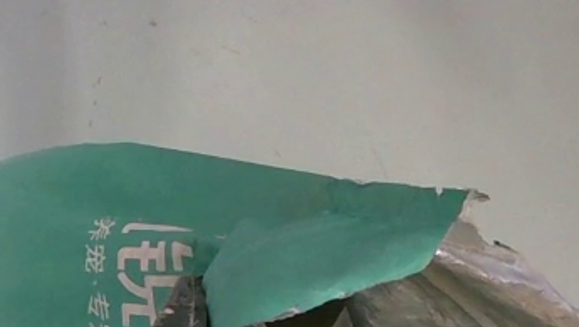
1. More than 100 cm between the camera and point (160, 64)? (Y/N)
N
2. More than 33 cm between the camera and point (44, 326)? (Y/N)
N
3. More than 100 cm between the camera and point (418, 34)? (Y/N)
N
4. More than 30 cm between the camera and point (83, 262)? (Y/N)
N
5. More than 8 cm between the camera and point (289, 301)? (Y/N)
Y
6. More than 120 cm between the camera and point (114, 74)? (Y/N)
N
